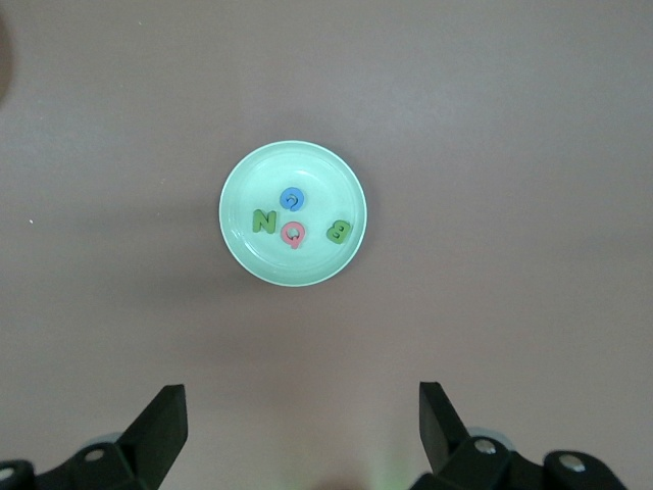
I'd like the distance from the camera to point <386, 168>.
21.3 inches

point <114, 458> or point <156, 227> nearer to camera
point <114, 458>

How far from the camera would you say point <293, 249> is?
22.1 inches

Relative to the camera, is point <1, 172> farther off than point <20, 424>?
no

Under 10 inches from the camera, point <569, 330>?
no

